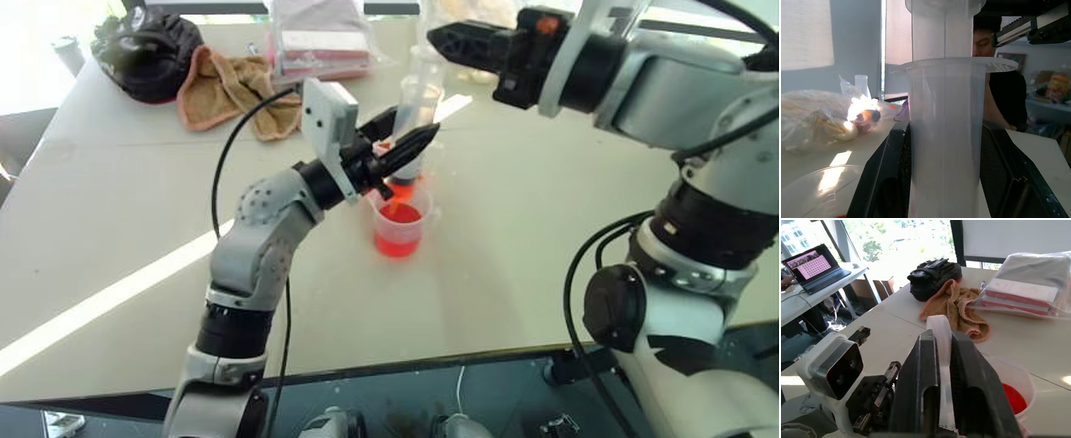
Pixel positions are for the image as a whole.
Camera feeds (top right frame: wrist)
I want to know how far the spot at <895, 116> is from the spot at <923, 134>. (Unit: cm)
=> 55.9
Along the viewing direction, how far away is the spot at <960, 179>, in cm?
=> 8.4
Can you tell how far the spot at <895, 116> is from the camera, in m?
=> 0.632
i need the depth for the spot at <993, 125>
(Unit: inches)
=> 3.2
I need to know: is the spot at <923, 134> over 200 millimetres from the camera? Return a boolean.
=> False
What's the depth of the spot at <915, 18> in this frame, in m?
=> 0.081
